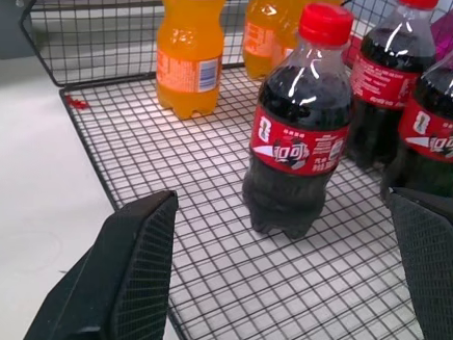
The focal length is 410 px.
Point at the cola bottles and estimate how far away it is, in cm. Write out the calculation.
Position in the image: (302, 120)
Edge pixels: (281, 231), (323, 3)
Apparent size = √((323 - 281)² + (231 - 3)²) = 232 px
Real size ≈ 15.1 cm
Depth = focal length · real size / apparent size = 410 · 15.1 / 232 = 26.7 cm
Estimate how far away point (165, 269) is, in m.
0.089
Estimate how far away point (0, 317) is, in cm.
22.7
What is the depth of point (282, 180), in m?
0.270
